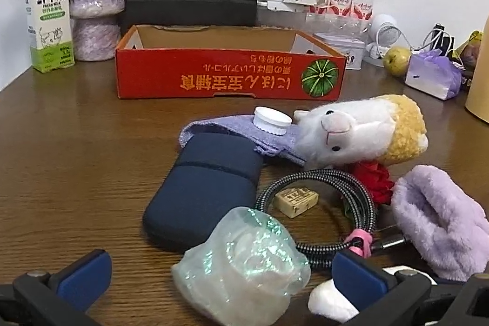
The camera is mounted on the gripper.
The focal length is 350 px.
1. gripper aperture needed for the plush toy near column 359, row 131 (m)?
Around 0.049 metres, I'd say.
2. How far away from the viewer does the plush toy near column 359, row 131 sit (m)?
Looks like 0.247 metres.
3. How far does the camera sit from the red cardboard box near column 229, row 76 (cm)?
It's about 46.4 centimetres away.
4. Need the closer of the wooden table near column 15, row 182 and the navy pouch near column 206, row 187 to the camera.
Pretty sure it's the navy pouch.
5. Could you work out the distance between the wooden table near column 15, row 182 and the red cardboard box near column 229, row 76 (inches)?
Around 12.0 inches.
